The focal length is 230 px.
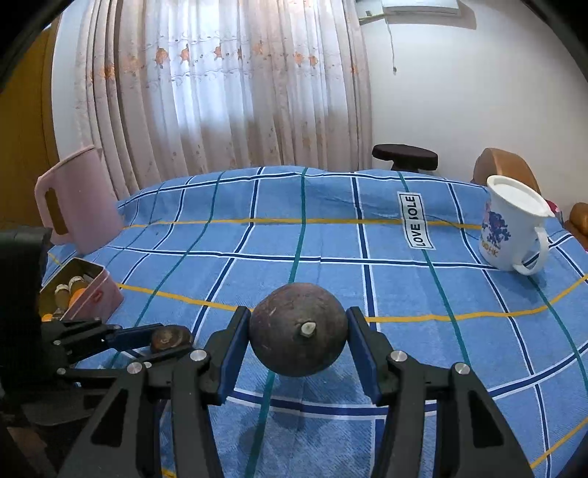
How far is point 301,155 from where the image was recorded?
5.064ft

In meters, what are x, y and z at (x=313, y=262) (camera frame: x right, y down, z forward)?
(0.019, 0.010, 0.246)

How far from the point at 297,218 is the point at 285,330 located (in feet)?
0.78

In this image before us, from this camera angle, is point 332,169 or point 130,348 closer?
point 130,348

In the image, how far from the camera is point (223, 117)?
1030 mm

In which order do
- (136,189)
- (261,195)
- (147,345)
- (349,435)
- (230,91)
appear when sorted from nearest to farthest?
(349,435) → (147,345) → (261,195) → (136,189) → (230,91)

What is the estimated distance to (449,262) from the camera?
221 mm

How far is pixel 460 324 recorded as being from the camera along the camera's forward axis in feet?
0.50

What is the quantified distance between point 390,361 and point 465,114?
2464 millimetres

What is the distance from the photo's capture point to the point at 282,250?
27.0cm

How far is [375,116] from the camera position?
196.6 cm

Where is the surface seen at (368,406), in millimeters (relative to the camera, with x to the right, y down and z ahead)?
(46, 98, 115)

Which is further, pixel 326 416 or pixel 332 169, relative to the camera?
pixel 332 169

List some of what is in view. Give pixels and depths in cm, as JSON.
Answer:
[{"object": "larger round dark fruit", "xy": [298, 336], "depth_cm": 9.1}]

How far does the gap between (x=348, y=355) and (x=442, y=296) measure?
0.11m

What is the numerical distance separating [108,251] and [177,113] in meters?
0.88

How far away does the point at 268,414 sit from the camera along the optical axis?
119 millimetres

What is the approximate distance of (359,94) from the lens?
173.8cm
